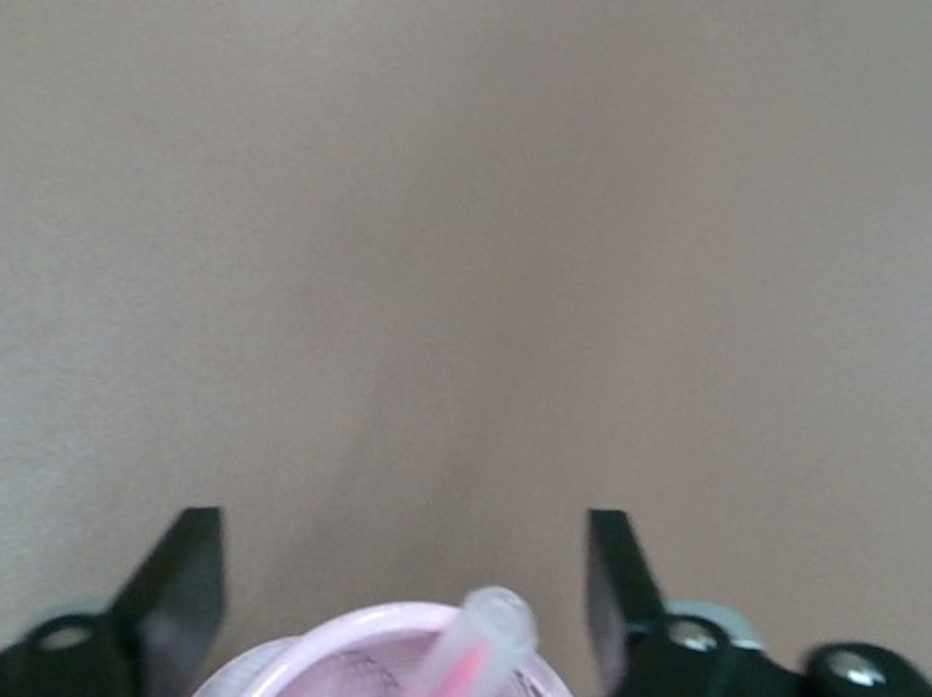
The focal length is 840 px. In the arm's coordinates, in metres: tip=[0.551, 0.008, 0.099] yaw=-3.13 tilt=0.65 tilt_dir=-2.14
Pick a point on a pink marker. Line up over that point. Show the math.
Pink marker: pixel (487, 641)
Going straight down, the gripper lands at: (290, 576)
Error right in the picture ≈ 0.023 m
Error up in the picture ≈ -0.018 m
Picture right, in the arm's axes = (cos(yaw), sin(yaw)) = (cos(-3.13), sin(-3.13)) = (-1.000, -0.012)
Picture up, in the arm's axes = (-sin(yaw), cos(yaw)) = (0.012, -1.000)
Move = error right × picture right + error up × picture up = 0.023 × (-1.000, -0.012) + (-0.018) × (0.012, -1.000) = (-0.023, 0.018) m
Target = tip + move = (0.551, 0.008) + (-0.023, 0.018) = (0.528, 0.026) m
Distance to move = √((-0.023)² + 0.018²) = 0.029 m
Lined up before the move (within 0.02 m)? 0.029 ≥ 0.02, so no
